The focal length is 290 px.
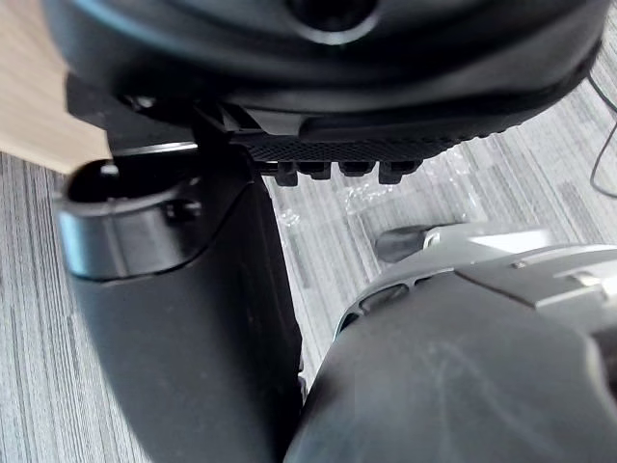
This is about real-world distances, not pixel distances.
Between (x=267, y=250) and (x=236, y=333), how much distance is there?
1.8 centimetres

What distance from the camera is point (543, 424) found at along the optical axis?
0.044 meters

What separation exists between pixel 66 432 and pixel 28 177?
0.633 m

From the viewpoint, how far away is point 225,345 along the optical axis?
5.2 centimetres

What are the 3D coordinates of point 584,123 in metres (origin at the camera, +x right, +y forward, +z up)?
(0.531, 0.562, 0.219)

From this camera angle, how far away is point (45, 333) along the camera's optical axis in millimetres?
671

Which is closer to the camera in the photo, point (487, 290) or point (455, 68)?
point (455, 68)

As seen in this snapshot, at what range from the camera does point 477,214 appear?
565 millimetres

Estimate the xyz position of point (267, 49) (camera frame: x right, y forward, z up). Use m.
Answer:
(-0.007, 0.041, 0.026)

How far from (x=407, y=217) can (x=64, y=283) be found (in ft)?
2.622

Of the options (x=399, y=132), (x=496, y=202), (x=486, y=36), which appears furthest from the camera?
(x=496, y=202)

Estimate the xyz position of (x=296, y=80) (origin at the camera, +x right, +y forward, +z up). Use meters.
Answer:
(-0.003, 0.045, 0.024)

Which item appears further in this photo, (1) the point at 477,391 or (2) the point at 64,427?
(2) the point at 64,427

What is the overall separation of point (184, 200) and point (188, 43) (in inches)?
0.85

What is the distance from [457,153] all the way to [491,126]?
0.601 meters

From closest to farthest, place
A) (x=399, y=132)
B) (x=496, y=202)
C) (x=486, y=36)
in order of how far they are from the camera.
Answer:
(x=486, y=36) → (x=399, y=132) → (x=496, y=202)

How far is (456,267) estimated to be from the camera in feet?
0.334

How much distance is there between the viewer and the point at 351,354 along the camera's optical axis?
8.4 cm

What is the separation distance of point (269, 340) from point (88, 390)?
821mm

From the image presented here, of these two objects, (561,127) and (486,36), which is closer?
(486,36)

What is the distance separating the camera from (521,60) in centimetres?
4.6

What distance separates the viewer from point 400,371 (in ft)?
0.218

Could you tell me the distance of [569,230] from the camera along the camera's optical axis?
534 millimetres
